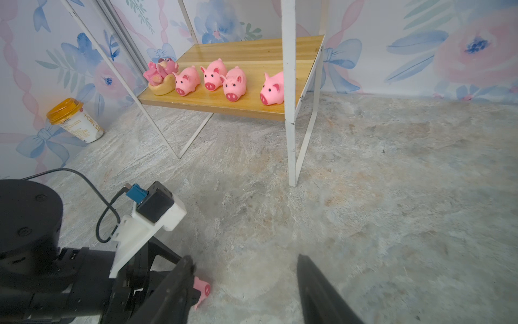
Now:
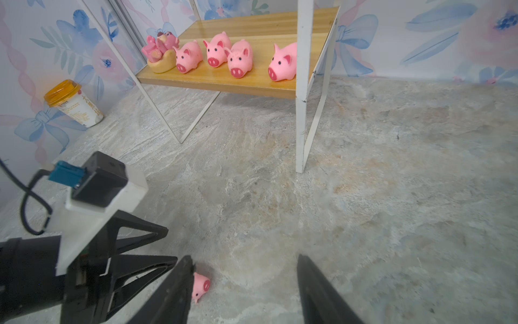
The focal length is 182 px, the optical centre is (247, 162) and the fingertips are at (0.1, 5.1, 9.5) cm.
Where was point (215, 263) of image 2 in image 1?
[212, 276]
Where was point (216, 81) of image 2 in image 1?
[212, 104]
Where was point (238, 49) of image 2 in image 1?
[232, 76]
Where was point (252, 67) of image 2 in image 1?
[245, 92]
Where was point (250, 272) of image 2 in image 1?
[246, 284]
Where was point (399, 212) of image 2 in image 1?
[386, 223]
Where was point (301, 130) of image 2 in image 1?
[291, 148]
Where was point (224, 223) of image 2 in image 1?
[221, 236]
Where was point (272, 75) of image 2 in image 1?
[263, 100]
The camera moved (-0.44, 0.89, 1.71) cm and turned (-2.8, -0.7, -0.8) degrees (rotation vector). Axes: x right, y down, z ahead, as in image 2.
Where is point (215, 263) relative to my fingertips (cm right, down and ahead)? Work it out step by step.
Match in image 1: (212, 276)
Lens distortion: small
Without the rotation = (212, 276) rotated by (2.8, 0.7, 0.8) degrees = (214, 263)
Parallax in x = 214 - 215 = -1 px, too small to triangulate
Estimated depth ~ 27.1 cm
Right of the camera ~ -4.8 cm
Down from the camera ~ 14.1 cm
Offset = (right, down, depth) - fingertips = (-4.8, 14.1, 27.1) - (0.1, 5.1, 9.5) = (-4.9, 9.0, 17.6) cm
Between the fingers? no
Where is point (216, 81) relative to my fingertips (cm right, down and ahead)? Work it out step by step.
Match in image 1: (212, 104)
Lens distortion: small, but non-square pixels can throw off triangulation
Estimated depth ~ 23.9 cm
Right of the camera ~ -4.1 cm
Down from the camera ~ -9.9 cm
Offset = (right, down, depth) - fingertips = (-4.1, -9.9, 23.9) - (0.1, 5.1, 9.5) = (-4.2, -15.0, 14.4) cm
Between the fingers? no
